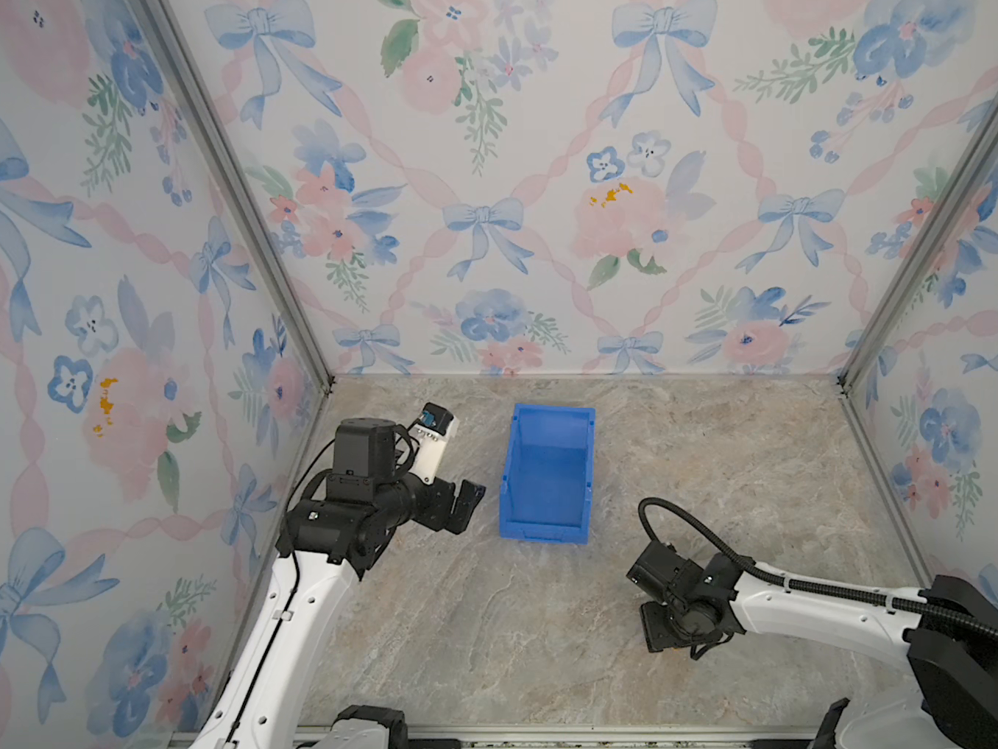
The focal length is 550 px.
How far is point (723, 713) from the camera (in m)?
0.805
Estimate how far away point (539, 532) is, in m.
0.940
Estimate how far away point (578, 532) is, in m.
0.923
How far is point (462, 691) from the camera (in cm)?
82.3
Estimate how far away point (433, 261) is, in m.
1.037
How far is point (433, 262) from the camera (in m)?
1.042
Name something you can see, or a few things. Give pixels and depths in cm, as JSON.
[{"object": "blue plastic storage bin", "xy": [557, 444], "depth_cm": 110.8}]
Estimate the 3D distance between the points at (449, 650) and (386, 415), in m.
0.520
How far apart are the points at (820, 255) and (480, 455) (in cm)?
75.1
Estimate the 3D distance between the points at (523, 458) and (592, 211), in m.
0.473
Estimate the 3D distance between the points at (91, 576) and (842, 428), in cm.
125.4
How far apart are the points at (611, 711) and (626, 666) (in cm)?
6.9
